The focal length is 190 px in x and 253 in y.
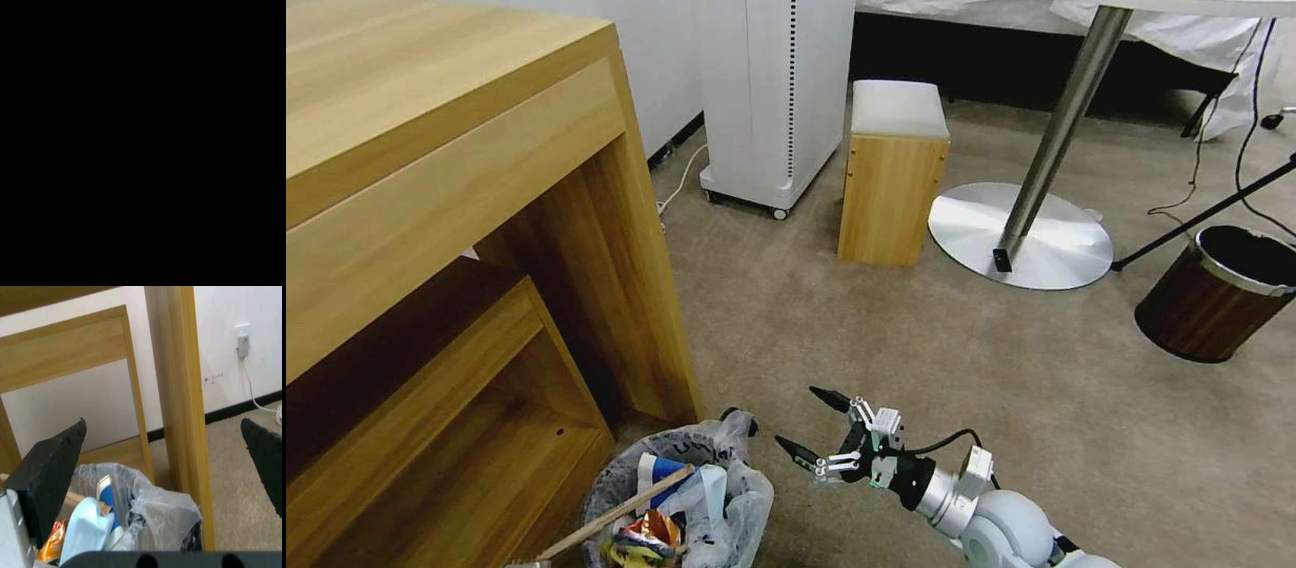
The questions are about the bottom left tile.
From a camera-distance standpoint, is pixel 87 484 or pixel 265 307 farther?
pixel 265 307

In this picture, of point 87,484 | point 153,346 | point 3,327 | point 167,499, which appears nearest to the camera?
point 167,499

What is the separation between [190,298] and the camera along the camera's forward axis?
0.323 metres

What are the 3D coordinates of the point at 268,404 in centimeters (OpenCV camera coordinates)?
(78.8, -10.4, 112.8)

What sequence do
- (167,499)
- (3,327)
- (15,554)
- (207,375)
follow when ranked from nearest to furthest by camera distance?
(15,554) → (167,499) → (3,327) → (207,375)

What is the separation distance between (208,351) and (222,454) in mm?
442

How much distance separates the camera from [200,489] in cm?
41.4

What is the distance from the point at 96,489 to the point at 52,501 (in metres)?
0.284

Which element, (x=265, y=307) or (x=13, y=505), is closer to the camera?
(x=13, y=505)

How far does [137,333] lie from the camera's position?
95.0cm

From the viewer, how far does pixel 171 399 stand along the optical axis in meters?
0.529

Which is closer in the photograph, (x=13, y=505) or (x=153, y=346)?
(x=13, y=505)

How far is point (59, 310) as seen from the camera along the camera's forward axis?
0.877 metres

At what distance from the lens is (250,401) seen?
1.109 metres

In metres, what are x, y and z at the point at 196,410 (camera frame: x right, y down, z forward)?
(0.110, -0.025, 0.370)

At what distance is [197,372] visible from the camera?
1.159ft

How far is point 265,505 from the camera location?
1.850 feet

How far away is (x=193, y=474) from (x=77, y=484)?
0.256 m

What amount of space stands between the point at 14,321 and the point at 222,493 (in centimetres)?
102.0

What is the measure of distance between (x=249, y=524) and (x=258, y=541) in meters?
0.050

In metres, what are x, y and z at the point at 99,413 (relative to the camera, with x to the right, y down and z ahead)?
(-0.217, -0.055, 1.013)

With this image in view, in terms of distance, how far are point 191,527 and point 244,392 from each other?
1046 millimetres

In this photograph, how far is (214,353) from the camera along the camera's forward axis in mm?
1022
